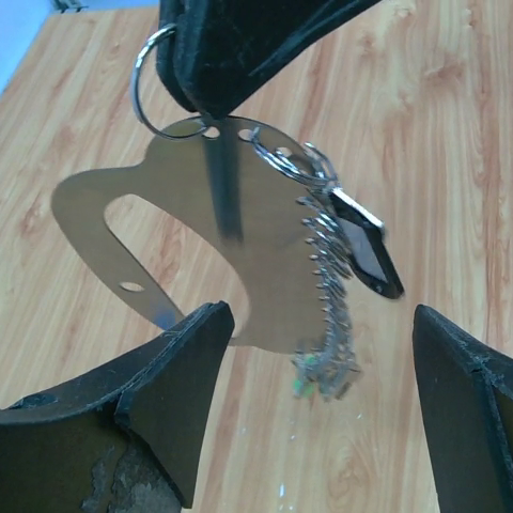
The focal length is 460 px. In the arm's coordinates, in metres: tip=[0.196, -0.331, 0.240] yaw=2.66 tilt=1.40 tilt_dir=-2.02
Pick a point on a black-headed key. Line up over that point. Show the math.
Black-headed key: pixel (367, 251)
Spot straight below the gripper: (317, 316)
Error right in the picture ≈ 0.020 m
Error up in the picture ≈ 0.008 m
Picture right, in the arm's axes = (cos(yaw), sin(yaw)) = (cos(2.66), sin(2.66)) = (-0.886, 0.463)
Picture up, in the arm's axes = (-sin(yaw), cos(yaw)) = (-0.463, -0.886)
Move = error right · picture right + error up · picture up = 0.020 · (-0.886, 0.463) + 0.008 · (-0.463, -0.886) = (-0.021, 0.002) m
Goal = tip + move = (0.196, -0.331) + (-0.021, 0.002) = (0.175, -0.329) m
Distance to move = √((-0.021)² + 0.002²) = 0.021 m
Already lined up (within 0.02 m)? 0.021 ≥ 0.02, so no
